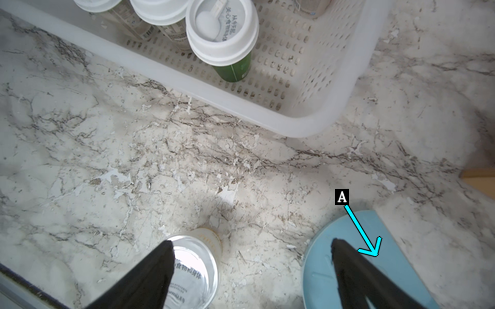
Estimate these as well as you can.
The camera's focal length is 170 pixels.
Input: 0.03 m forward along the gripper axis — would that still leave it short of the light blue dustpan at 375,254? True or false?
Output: true
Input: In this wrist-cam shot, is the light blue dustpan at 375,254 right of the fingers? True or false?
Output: true
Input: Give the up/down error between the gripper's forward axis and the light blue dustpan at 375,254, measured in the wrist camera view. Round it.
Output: You need 0.11 m down.
